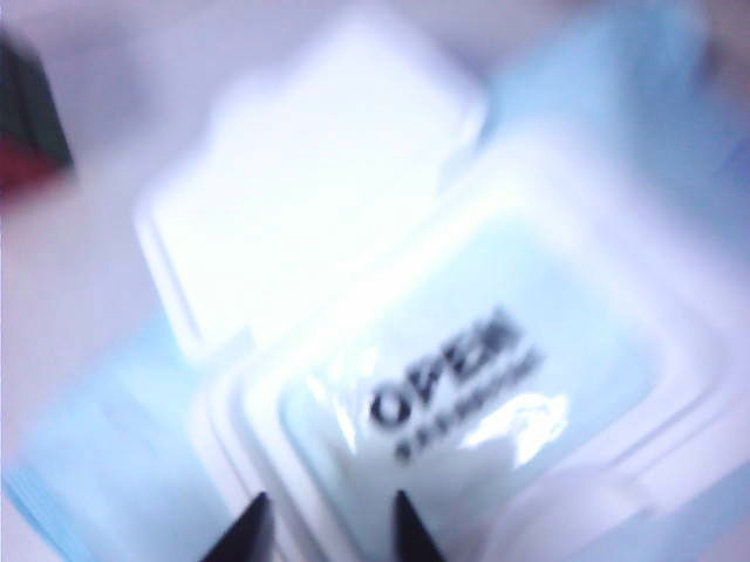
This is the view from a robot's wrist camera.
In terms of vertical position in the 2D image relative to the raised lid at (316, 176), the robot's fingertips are further down.
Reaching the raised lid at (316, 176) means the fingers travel 11 mm to the left, 29 mm up and 78 mm forward.
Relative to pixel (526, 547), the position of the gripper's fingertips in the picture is higher.
